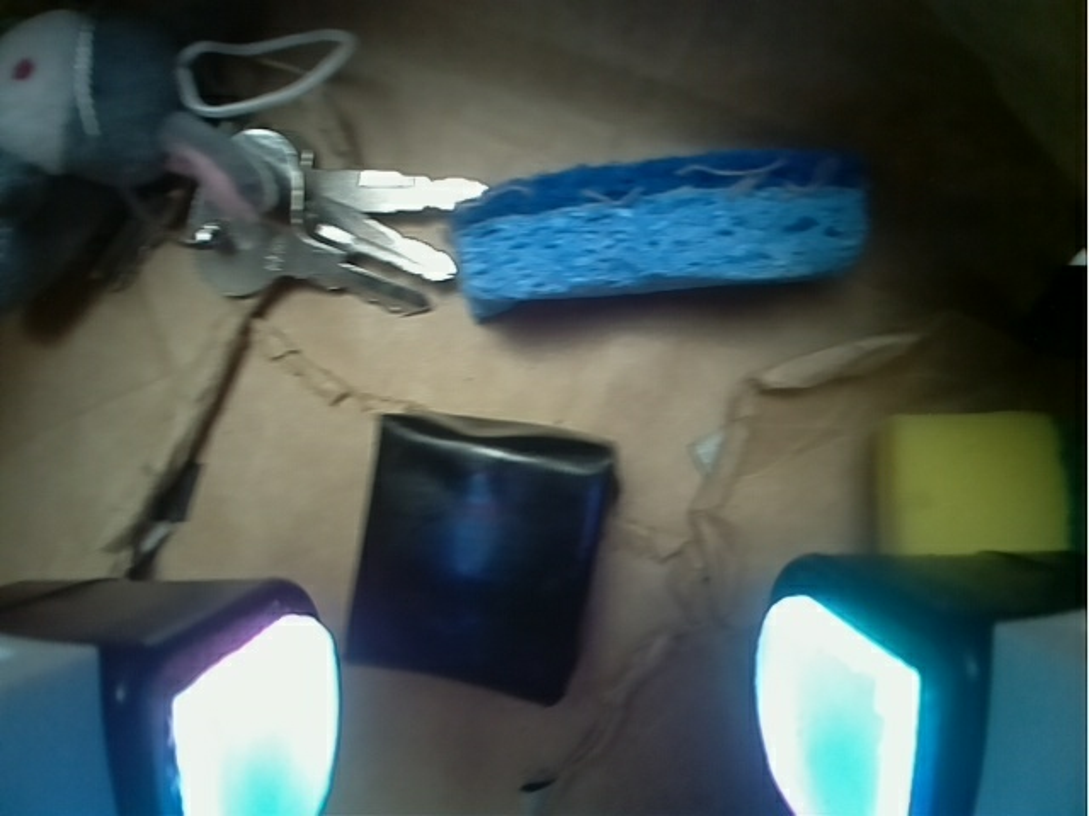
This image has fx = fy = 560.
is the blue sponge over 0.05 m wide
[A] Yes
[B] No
[B] No
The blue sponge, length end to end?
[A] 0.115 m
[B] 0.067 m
[B] 0.067 m
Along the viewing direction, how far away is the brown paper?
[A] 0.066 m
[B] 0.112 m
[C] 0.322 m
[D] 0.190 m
[B] 0.112 m
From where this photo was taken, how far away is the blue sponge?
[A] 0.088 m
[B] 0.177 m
[A] 0.088 m
